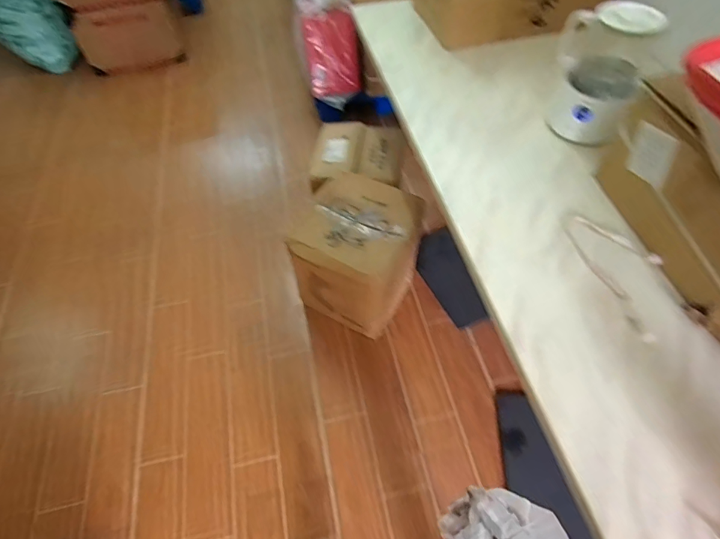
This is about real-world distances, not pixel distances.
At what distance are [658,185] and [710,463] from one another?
1.553ft

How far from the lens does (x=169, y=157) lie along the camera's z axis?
223.8 cm

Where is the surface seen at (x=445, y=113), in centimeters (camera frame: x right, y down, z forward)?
(22.9, -41.9, 111.8)

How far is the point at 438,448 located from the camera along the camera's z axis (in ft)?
4.333

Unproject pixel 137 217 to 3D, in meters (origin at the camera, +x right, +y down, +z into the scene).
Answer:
(-1.044, -0.244, 1.960)

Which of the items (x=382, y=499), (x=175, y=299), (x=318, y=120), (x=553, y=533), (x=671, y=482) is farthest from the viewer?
(x=318, y=120)

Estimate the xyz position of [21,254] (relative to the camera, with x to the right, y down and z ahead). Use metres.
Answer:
(-1.454, -0.063, 1.798)

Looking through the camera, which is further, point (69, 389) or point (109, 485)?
point (69, 389)

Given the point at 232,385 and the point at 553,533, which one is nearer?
the point at 553,533

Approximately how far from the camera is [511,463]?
1.299 metres

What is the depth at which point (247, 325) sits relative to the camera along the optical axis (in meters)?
1.586

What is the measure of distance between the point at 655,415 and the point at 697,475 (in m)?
0.091

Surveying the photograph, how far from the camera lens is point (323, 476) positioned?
1279 millimetres

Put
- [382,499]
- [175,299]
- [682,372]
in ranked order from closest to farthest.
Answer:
1. [682,372]
2. [382,499]
3. [175,299]

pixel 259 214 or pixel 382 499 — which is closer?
pixel 382 499

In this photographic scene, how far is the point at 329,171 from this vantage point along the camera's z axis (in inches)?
62.25

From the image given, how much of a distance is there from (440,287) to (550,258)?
835 mm

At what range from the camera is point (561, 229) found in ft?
2.818

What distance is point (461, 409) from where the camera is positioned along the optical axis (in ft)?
4.523

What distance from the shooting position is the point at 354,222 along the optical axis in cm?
136.1

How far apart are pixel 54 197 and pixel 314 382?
1675mm

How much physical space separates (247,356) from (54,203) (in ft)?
4.470

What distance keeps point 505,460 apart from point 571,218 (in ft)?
2.691
